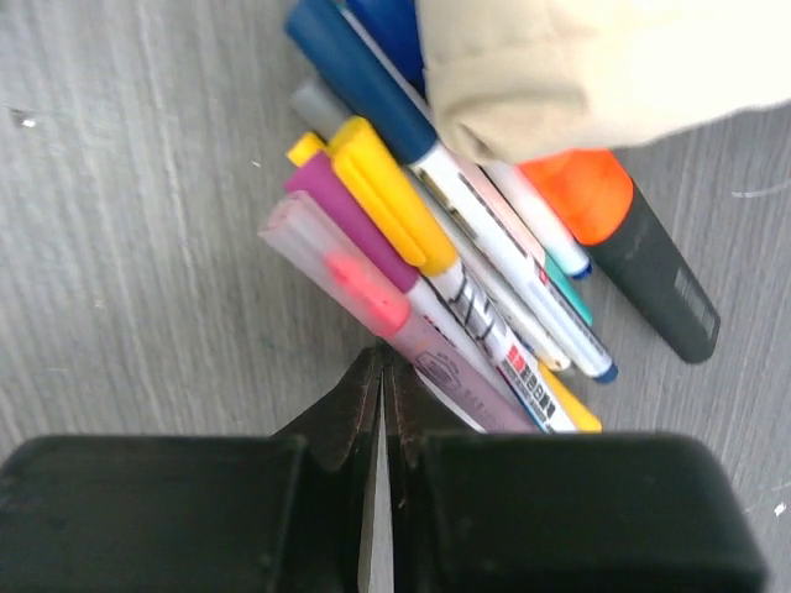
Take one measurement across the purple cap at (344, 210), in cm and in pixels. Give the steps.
True size: about 3.8 cm
Endpoints: (301, 167), (415, 281)
Size in the image = sqrt((415 - 301)^2 + (281 - 167)^2) = 161 px
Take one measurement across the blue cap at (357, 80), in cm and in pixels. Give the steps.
True size: about 1.1 cm
Endpoints: (340, 95), (380, 63)
Size in the image = sqrt((380 - 340)^2 + (95 - 63)^2) = 51 px
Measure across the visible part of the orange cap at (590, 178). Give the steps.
True size: about 2.2 cm
Endpoints: (554, 209), (616, 158)
Size in the image = sqrt((616 - 554)^2 + (209 - 158)^2) = 80 px
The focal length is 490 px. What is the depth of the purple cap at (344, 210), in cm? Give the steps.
Depth = focal length * true size / size in the image = 490 * 3.8 / 161 = 11.6 cm
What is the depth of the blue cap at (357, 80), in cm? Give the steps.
Depth = focal length * true size / size in the image = 490 * 1.1 / 51 = 10.6 cm
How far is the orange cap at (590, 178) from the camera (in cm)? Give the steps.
Depth = focal length * true size / size in the image = 490 * 2.2 / 80 = 13.5 cm
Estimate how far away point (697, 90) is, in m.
0.097
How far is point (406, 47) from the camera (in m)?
0.110
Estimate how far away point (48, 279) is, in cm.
12.0
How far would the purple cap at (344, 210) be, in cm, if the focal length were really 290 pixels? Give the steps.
Depth = focal length * true size / size in the image = 290 * 3.8 / 161 = 6.8 cm
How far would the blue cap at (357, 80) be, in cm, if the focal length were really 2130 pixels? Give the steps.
Depth = focal length * true size / size in the image = 2130 * 1.1 / 51 = 45.9 cm
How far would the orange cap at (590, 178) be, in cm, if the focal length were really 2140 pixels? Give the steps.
Depth = focal length * true size / size in the image = 2140 * 2.2 / 80 = 58.9 cm
